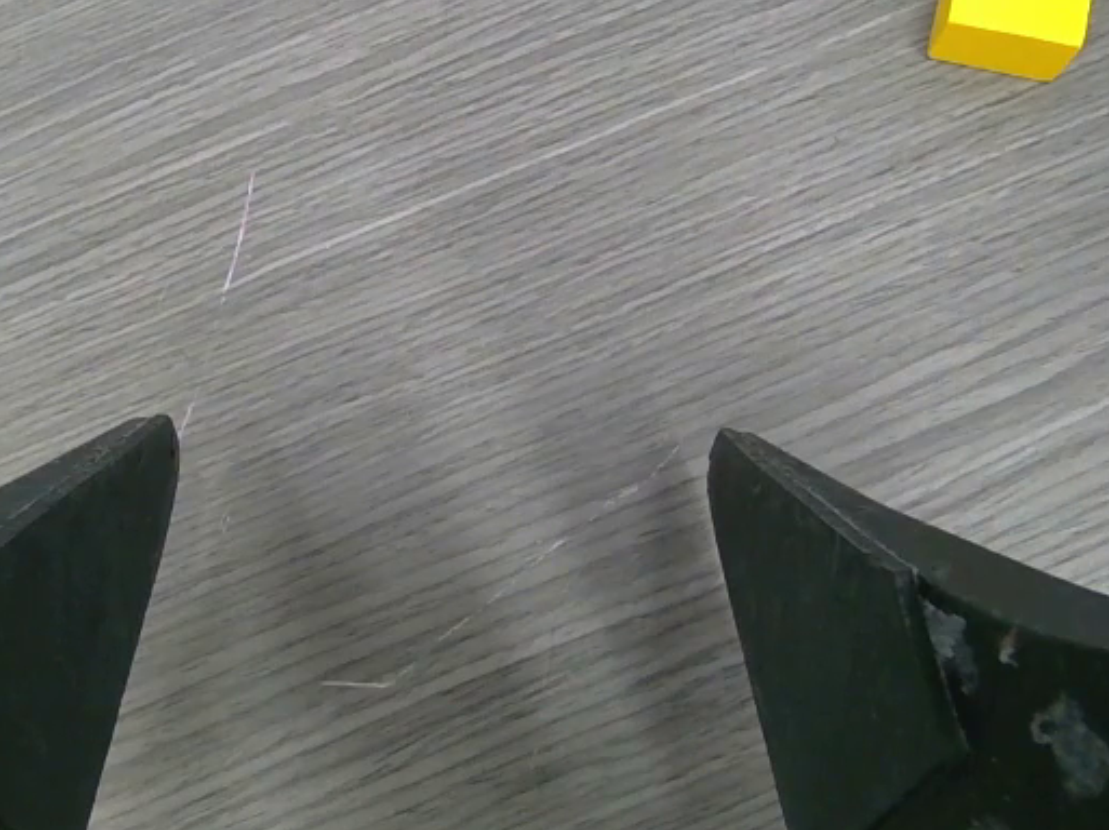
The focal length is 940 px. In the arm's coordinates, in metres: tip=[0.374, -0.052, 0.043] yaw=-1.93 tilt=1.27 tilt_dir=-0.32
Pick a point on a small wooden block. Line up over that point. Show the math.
Small wooden block: at (1010, 27)
Spot straight below the gripper: (457, 494)
Error right in the picture ≈ 0.113 m
Error up in the picture ≈ 0.089 m
Picture right, in the arm's axes = (cos(yaw), sin(yaw)) = (cos(-1.93), sin(-1.93)) = (-0.352, -0.936)
Picture up, in the arm's axes = (-sin(yaw), cos(yaw)) = (0.936, -0.352)
Move = error right * picture right + error up * picture up = 0.113 * (-0.352, -0.936) + 0.089 * (0.936, -0.352) = (0.044, -0.137) m
New position = tip + move = (0.374, -0.052) + (0.044, -0.137) = (0.418, -0.189) m
Length of the move = sqrt(0.044^2 + (-0.137)^2) = 0.144 m
Lined up before moving (within 0.02 m)? 0.144 >= 0.02, so no
